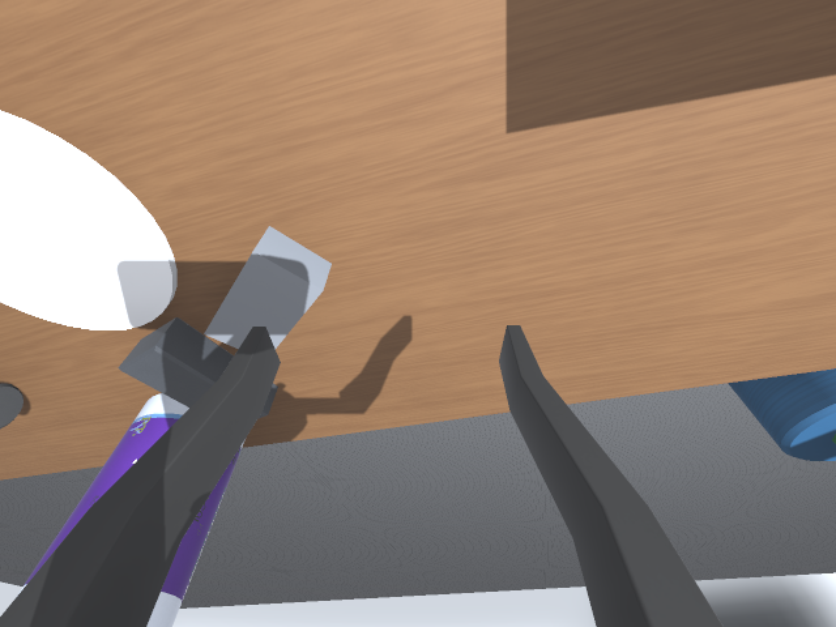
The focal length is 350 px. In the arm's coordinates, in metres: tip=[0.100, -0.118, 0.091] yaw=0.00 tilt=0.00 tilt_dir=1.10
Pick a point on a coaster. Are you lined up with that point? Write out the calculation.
Coaster: at (76, 237)
Going straight down, the gripper lands at: (395, 253)
Offset right in the image ≈ -0.126 m
Offset up in the image ≈ 0.012 m
Image right, in the arm's axes = (cos(yaw), sin(yaw)) = (cos(0.00), sin(0.00)) = (1.000, 0.000)
Image up, in the arm's axes = (-sin(yaw), cos(yaw)) = (0.000, 1.000)
Move = offset right · image right + offset up · image up = -0.126 · (1.000, 0.000) + 0.012 · (0.000, 1.000) = (-0.126, 0.012) m
Goal = tip + move = (0.100, -0.118) + (-0.126, 0.012) = (-0.026, -0.106) m
Length of the move = √((-0.126)² + 0.012²) = 0.127 m
Lined up (within 0.02 m)? 0.127 ≥ 0.02, so no
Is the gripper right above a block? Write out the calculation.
Block: at (271, 290)
Going straight down, the gripper lands at: (395, 253)
Offset right in the image ≈ -0.049 m
Offset up in the image ≈ -0.004 m
Image right, in the arm's axes = (cos(yaw), sin(yaw)) = (cos(0.00), sin(0.00)) = (1.000, 0.000)
Image up, in the arm's axes = (-sin(yaw), cos(yaw)) = (0.000, 1.000)
Move = offset right · image right + offset up · image up = -0.049 · (1.000, 0.000) + (-0.004) · (0.000, 1.000) = (-0.049, -0.004) m
Goal = tip + move = (0.100, -0.118) + (-0.049, -0.004) = (0.051, -0.122) m
Length of the move = √((-0.049)² + (-0.004)²) = 0.049 m
Lined up (within 0.02 m)? 0.049 ≥ 0.02, so no
